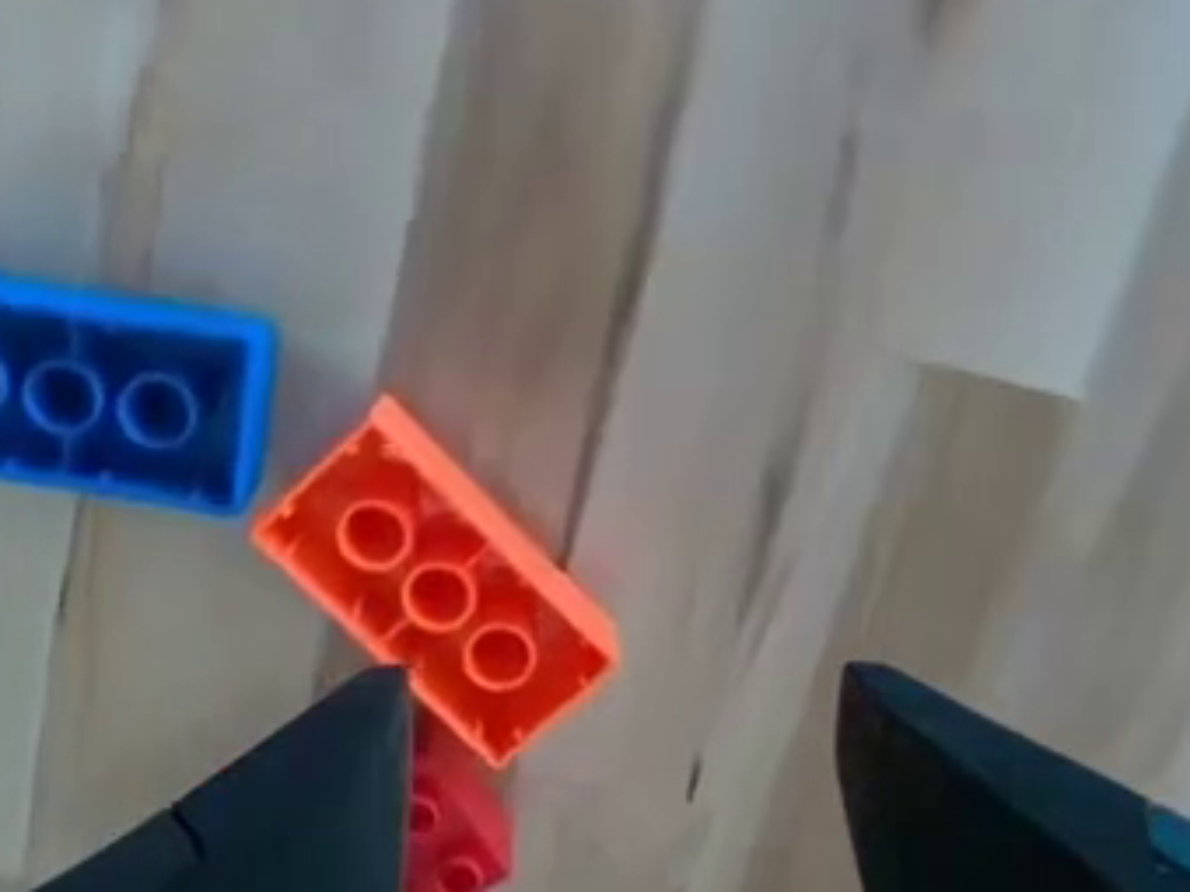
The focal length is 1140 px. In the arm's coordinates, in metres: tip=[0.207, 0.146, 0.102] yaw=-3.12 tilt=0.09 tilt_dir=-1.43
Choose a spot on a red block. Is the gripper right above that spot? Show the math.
Red block: pixel (456, 813)
Spot straight below the gripper: (591, 455)
Offset right in the image ≈ -0.025 m
Offset up in the image ≈ -0.067 m
Image right, in the arm's axes = (cos(yaw), sin(yaw)) = (cos(-3.12), sin(-3.12)) = (-1.000, -0.022)
Image up, in the arm's axes = (-sin(yaw), cos(yaw)) = (0.022, -1.000)
Move = offset right × image right + offset up × image up = -0.025 × (-1.000, -0.022) + (-0.067) × (0.022, -1.000) = (0.024, 0.068) m
Target = tip + move = (0.207, 0.146) + (0.024, 0.068) = (0.231, 0.214) m
Length of the move = √(0.024² + 0.068²) = 0.072 m
Lined up (within 0.02 m)? 0.072 ≥ 0.02, so no
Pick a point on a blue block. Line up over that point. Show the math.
Blue block: pixel (43, 386)
Spot straight below the gripper: (591, 455)
Offset right in the image ≈ -0.095 m
Offset up in the image ≈ 0.016 m
Image right, in the arm's axes = (cos(yaw), sin(yaw)) = (cos(-3.12), sin(-3.12)) = (-1.000, -0.022)
Image up, in the arm's axes = (-sin(yaw), cos(yaw)) = (0.022, -1.000)
Move = offset right × image right + offset up × image up = -0.095 × (-1.000, -0.022) + 0.016 × (0.022, -1.000) = (0.095, -0.014) m
Target = tip + move = (0.207, 0.146) + (0.095, -0.014) = (0.302, 0.132) m
Length of the move = √(0.095² + (-0.014)²) = 0.096 m
Lined up already (within 0.02 m)? 0.096 ≥ 0.02, so no
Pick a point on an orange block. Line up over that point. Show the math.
Orange block: pixel (386, 533)
Spot straight below the gripper: (591, 455)
Offset right in the image ≈ -0.037 m
Offset up in the image ≈ -0.010 m
Image right, in the arm's axes = (cos(yaw), sin(yaw)) = (cos(-3.12), sin(-3.12)) = (-1.000, -0.022)
Image up, in the arm's axes = (-sin(yaw), cos(yaw)) = (0.022, -1.000)
Move = offset right × image right + offset up × image up = -0.037 × (-1.000, -0.022) + (-0.010) × (0.022, -1.000) = (0.037, 0.011) m
Target = tip + move = (0.207, 0.146) + (0.037, 0.011) = (0.244, 0.157) m
Length of the move = √(0.037² + 0.011²) = 0.039 m
Lined up already (within 0.02 m)? 0.039 ≥ 0.02, so no
